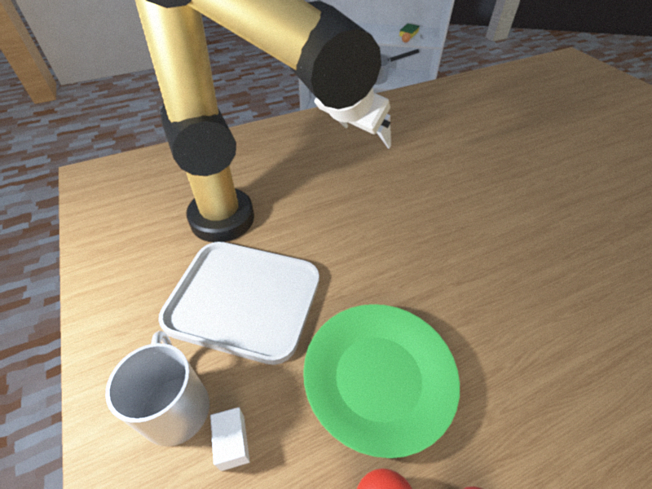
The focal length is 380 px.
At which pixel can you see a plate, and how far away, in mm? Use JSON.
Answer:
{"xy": [381, 381], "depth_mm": 511}

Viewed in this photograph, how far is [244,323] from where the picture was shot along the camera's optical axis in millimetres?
566

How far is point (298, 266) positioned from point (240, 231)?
126mm

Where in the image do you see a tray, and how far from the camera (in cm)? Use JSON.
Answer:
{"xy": [242, 302], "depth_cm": 59.0}

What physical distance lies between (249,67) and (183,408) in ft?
8.759

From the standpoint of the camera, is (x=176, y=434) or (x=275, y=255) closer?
(x=176, y=434)

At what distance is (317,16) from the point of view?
0.420m

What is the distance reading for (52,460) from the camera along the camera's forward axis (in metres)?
1.058

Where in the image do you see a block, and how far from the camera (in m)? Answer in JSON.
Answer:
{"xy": [229, 439], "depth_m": 0.431}

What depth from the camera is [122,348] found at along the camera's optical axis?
0.542 m

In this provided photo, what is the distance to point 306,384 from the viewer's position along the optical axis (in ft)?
1.597

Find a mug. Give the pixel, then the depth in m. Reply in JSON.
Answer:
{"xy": [155, 390], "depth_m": 0.500}

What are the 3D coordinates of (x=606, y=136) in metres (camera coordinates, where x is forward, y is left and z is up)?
(0.903, -0.672, 0.258)

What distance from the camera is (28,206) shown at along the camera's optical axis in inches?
67.64

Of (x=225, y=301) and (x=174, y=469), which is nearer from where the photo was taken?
(x=174, y=469)

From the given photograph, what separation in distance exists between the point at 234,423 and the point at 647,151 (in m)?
1.033

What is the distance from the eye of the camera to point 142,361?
1.469ft

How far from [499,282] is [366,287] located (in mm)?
221

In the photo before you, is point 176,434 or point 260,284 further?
point 260,284

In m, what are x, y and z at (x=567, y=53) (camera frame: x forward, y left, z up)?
(1.206, -0.772, 0.611)

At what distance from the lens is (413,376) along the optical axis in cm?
51.5
